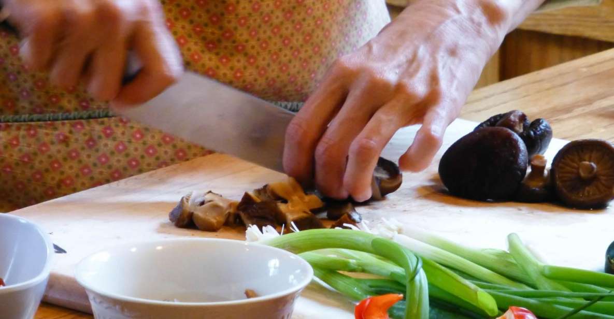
The real-world distance between the kitchen knife at x=216, y=119 and the bowl rim at x=191, y=304 is approximately 33.0 cm.
The kitchen knife at x=216, y=119 is more remote from the camera than pixel x=124, y=20 by 14.4 cm.
In this image, the depth of the bowl rim at x=191, y=304 is roughly 67.0 cm.
Going straight from the dark brown mushroom cap at x=485, y=164 to pixel x=281, y=90 covers 22.6 cm.
